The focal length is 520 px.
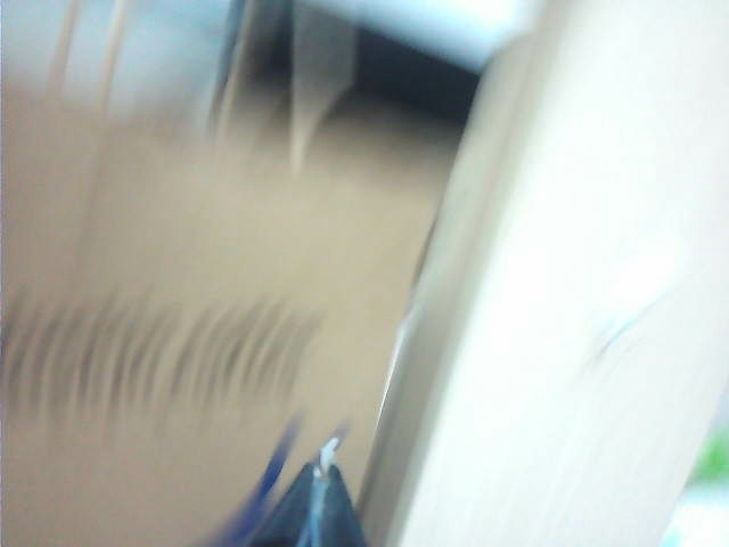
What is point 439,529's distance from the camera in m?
0.292

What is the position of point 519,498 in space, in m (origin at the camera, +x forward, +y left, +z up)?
(0.302, -0.085, -0.130)

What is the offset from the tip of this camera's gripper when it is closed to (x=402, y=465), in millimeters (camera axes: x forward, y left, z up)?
(209, -26, -74)

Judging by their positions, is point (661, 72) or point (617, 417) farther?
point (617, 417)

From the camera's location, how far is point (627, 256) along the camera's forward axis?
0.280 metres

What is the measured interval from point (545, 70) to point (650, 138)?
0.066m

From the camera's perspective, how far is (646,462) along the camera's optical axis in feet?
1.085

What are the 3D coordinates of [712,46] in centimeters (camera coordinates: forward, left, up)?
(25.9, -17.0, 11.5)

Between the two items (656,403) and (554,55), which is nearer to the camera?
(554,55)

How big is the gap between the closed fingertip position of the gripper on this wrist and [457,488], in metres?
0.215

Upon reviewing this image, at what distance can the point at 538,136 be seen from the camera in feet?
0.829

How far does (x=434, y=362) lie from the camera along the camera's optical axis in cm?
29.4

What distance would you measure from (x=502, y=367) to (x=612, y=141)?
12.6 cm

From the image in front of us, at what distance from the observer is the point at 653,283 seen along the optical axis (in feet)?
0.951

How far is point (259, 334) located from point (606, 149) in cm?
21.9

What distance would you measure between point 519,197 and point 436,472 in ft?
0.501

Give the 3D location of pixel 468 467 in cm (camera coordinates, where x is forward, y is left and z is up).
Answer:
(28.5, -5.2, -10.6)

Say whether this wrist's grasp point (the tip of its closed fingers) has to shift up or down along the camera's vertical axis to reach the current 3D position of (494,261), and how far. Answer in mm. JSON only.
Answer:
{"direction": "up", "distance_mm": 45}

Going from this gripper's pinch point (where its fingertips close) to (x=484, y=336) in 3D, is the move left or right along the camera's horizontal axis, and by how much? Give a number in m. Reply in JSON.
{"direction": "right", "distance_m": 0.066}

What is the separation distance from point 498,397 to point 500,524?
0.083 meters

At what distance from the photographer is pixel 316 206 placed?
309mm

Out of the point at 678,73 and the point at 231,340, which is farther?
the point at 231,340

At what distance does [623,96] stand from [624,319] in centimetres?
12.0

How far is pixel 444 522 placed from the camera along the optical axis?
0.954 ft

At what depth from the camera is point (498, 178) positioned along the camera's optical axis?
10.71 inches
